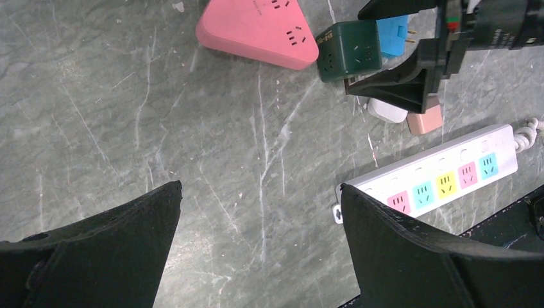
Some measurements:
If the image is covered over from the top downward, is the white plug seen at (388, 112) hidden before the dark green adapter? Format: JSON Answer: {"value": "no"}
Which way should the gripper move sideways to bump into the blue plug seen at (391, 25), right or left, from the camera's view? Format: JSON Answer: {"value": "right"}
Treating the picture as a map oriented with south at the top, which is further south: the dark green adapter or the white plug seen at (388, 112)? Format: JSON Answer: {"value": "the dark green adapter"}
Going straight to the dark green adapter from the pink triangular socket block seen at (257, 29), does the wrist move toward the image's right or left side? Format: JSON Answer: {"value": "right"}
